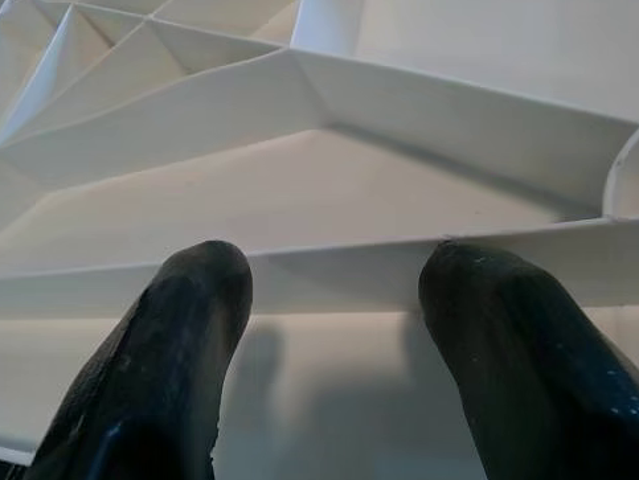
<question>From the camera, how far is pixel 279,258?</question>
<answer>125 mm</answer>
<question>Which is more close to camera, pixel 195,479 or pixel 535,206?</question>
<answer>pixel 195,479</answer>
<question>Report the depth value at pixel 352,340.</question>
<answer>138 mm</answer>
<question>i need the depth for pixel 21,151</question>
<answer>245 mm</answer>
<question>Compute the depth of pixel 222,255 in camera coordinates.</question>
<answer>94 mm</answer>
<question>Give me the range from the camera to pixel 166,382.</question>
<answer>62 mm</answer>
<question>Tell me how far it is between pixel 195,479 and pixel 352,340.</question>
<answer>75 mm</answer>
